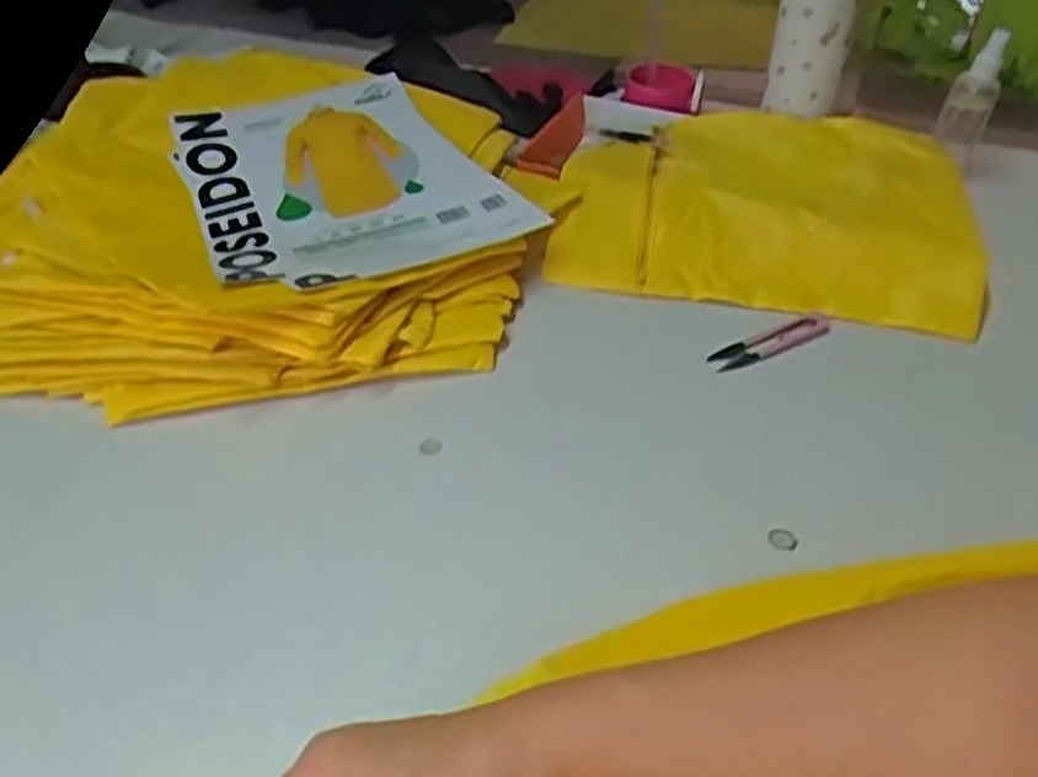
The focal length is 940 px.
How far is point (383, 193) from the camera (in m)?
0.748
